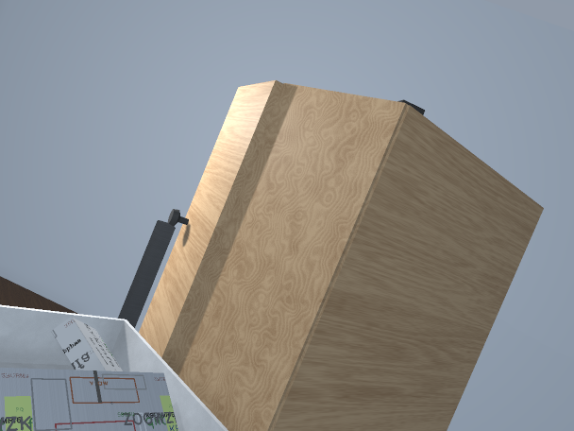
> Compared with point x=531, y=188, is point x=484, y=190 closer to the camera?
Yes.
> Compared with the box at x=84, y=347, is point x=393, y=66 closer to the camera?
No.
> Compared with point x=7, y=412, is point x=464, y=277 closer to the camera?
No.
> Compared with point x=194, y=210, is point x=197, y=397 closer to the camera?
Yes.
> So how far is point x=484, y=190 from the box at x=84, y=347 (centimeters)? No need to be exact. Just the number.
51
